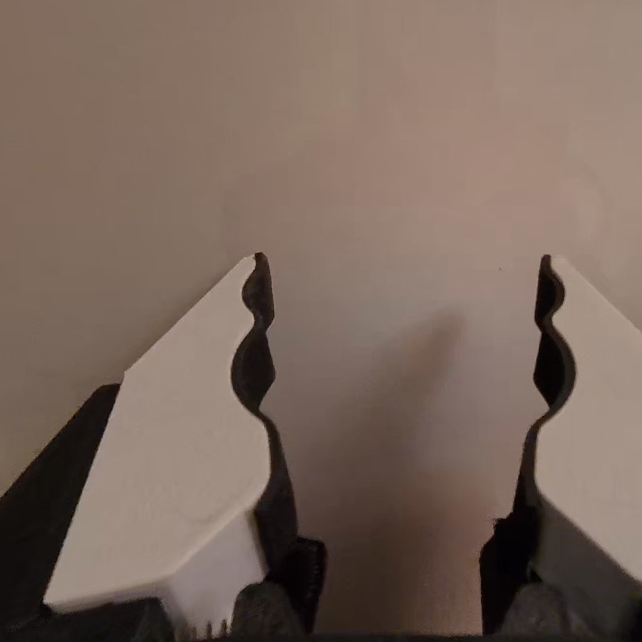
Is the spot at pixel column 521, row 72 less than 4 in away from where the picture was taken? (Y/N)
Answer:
N
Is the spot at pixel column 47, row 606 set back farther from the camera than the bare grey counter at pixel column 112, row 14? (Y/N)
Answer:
N
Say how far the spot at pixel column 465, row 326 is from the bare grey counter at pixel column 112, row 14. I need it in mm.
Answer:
It's about 138 mm.
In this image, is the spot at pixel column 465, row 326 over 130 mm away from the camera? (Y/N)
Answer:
Y
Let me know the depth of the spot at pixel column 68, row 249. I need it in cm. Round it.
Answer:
Depth: 15 cm.
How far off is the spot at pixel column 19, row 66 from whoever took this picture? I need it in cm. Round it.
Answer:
The spot at pixel column 19, row 66 sits about 16 cm away.
